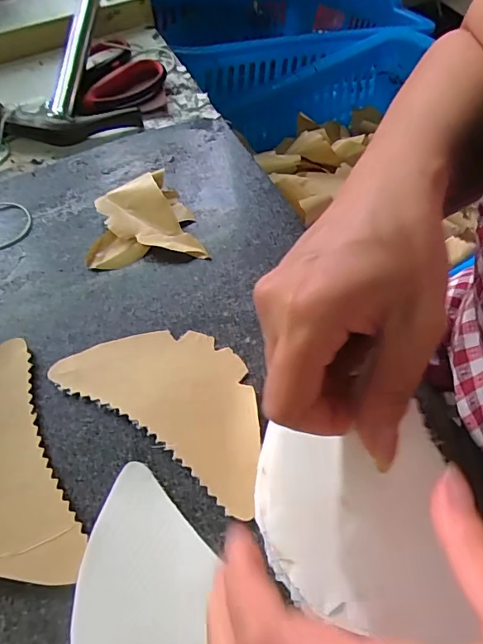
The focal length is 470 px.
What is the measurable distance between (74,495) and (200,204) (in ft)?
0.765

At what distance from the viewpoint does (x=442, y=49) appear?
310mm

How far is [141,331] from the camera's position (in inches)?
12.46

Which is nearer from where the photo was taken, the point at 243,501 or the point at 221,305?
the point at 243,501

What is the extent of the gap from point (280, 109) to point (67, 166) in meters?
0.406

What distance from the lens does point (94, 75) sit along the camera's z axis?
1.630 ft

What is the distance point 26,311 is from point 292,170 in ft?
1.335

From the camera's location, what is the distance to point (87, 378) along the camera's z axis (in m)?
0.294

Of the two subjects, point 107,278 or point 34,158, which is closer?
point 107,278

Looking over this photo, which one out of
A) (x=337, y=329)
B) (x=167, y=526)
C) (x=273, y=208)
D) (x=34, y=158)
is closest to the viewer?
(x=337, y=329)

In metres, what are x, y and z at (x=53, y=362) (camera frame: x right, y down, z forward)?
(-0.122, 0.026, 0.305)

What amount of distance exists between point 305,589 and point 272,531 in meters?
0.029

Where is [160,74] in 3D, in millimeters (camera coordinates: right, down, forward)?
(-85, -262, 496)

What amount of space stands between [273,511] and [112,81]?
45.0 centimetres

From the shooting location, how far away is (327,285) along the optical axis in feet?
0.595

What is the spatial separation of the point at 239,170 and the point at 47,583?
321mm

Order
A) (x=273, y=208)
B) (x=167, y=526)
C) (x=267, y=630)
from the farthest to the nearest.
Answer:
1. (x=273, y=208)
2. (x=167, y=526)
3. (x=267, y=630)

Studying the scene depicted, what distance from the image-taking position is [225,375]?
29.4 cm

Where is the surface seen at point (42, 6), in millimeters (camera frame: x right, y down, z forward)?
(-241, -383, 569)

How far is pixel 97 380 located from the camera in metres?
0.292

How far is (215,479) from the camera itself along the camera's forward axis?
10.21 inches

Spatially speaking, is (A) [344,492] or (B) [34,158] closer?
(A) [344,492]

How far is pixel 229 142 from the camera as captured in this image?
0.421 metres
